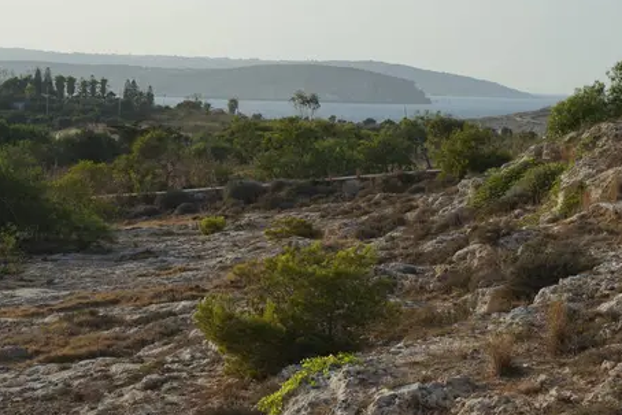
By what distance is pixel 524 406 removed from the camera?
9466 mm

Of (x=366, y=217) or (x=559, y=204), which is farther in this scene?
(x=366, y=217)

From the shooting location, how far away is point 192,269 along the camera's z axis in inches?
1209

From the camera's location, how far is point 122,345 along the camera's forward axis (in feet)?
61.7

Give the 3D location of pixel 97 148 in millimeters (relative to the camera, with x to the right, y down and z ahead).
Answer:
(-21567, -5973, 77117)

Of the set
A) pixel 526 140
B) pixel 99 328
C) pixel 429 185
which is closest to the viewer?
pixel 99 328

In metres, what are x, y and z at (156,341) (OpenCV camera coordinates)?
(-3.83, 3.34, 19.10)

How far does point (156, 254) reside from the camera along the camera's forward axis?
1420 inches

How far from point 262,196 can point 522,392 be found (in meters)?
42.0

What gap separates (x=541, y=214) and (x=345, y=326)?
11.8 m

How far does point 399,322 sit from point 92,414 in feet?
20.8

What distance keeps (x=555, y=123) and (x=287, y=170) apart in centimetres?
2771

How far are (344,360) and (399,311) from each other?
4543 mm

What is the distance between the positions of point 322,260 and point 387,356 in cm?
339

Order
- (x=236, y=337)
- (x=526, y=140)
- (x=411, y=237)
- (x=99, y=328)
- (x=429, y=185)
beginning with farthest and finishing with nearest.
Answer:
(x=526, y=140) > (x=429, y=185) > (x=411, y=237) > (x=99, y=328) > (x=236, y=337)

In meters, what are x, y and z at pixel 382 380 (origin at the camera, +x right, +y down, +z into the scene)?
(1.06, 2.53, 11.26)

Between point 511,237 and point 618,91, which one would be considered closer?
point 511,237

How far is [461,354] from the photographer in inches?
497

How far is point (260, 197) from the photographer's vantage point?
51149 mm

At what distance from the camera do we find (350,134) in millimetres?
77305

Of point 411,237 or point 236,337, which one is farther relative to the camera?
point 411,237

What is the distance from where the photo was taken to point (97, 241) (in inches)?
1573

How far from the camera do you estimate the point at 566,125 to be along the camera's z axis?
3645cm
